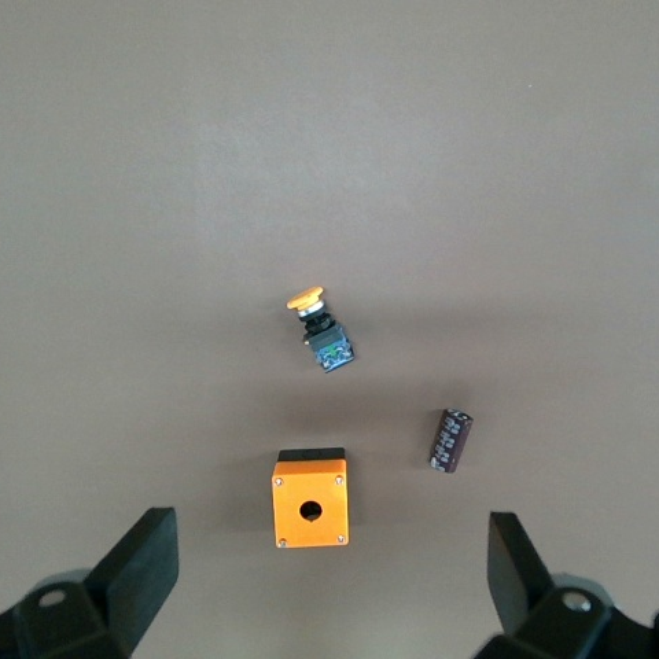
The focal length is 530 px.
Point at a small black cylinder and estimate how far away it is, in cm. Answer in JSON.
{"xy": [449, 441], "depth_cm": 55.2}
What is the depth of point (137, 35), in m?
0.484
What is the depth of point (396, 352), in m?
0.557
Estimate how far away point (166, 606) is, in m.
0.597
